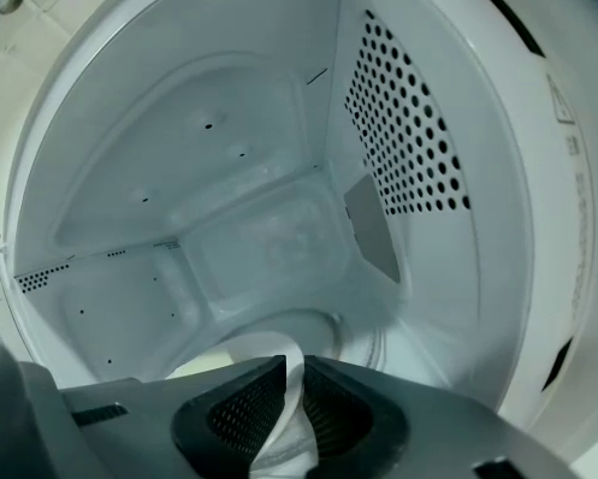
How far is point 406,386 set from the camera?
56 mm

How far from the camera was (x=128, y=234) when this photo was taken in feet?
0.583

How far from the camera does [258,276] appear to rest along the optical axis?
0.302 metres

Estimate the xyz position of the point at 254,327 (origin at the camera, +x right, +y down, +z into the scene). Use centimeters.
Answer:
(-6.2, 12.2, 22.9)

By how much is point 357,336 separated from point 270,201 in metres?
0.226

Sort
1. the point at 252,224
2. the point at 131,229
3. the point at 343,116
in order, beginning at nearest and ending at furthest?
the point at 343,116 < the point at 131,229 < the point at 252,224

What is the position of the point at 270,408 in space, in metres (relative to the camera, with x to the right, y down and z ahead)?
(-0.016, 0.091, 0.073)

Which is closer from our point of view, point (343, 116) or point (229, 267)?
point (343, 116)

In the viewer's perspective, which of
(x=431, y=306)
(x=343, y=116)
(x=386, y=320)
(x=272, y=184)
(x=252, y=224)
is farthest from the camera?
(x=252, y=224)

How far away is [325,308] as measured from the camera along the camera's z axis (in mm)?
211

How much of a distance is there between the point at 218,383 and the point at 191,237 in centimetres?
29.4

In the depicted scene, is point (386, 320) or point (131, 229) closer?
point (386, 320)

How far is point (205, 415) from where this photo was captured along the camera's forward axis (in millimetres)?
39

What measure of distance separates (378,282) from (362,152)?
0.114 metres

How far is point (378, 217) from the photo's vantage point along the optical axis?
10.8 cm

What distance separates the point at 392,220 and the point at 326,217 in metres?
0.194

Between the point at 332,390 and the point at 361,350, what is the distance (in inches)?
2.66

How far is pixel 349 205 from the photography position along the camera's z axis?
0.183 meters

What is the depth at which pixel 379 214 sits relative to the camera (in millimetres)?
104

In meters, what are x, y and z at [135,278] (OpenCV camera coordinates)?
(-0.233, 0.049, 0.202)

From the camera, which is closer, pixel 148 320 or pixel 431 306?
pixel 431 306

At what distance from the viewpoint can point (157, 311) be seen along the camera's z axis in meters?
0.219

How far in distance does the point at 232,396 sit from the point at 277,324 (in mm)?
173
